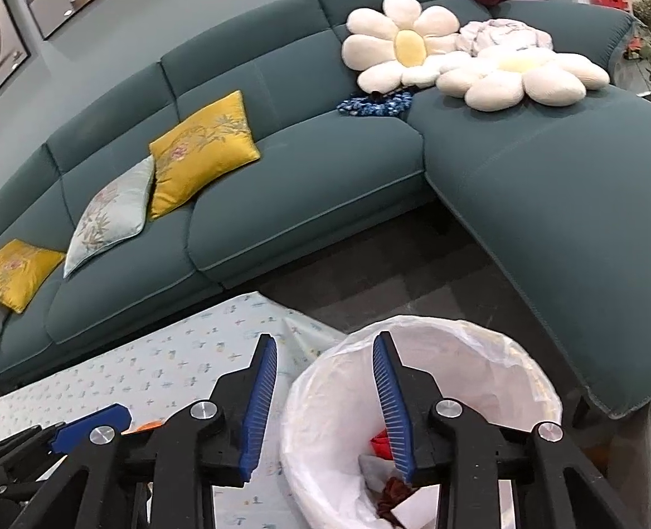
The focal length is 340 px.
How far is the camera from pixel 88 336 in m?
0.953

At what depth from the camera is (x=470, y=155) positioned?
67.2 cm

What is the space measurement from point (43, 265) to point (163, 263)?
88.3cm

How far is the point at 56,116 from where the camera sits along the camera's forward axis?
3.951 ft

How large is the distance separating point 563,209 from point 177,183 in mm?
1039

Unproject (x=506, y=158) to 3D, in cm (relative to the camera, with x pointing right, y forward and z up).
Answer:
(35.9, 59.8, 21.0)

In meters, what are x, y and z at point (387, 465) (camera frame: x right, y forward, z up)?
(0.085, 0.415, -0.277)

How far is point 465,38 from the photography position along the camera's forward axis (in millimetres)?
1045

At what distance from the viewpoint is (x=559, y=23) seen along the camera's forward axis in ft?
2.727

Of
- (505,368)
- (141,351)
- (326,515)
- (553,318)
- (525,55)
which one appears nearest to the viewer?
(326,515)

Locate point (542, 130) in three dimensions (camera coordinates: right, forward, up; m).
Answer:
(0.463, 0.591, 0.284)

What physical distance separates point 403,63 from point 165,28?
1.028 meters

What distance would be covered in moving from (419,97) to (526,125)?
1.473 feet

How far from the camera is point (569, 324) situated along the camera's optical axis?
0.402m

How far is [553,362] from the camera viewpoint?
2.213 feet

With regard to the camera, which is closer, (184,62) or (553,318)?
(553,318)

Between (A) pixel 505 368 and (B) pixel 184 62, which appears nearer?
(A) pixel 505 368

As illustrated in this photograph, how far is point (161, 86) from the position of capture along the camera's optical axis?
3.954 feet

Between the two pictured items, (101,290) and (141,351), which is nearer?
(141,351)

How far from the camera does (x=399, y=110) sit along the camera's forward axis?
37.65 inches

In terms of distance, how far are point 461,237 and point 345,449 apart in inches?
33.77

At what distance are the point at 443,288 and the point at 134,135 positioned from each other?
1.347 m

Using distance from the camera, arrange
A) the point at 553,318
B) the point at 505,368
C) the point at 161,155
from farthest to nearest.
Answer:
the point at 161,155, the point at 553,318, the point at 505,368
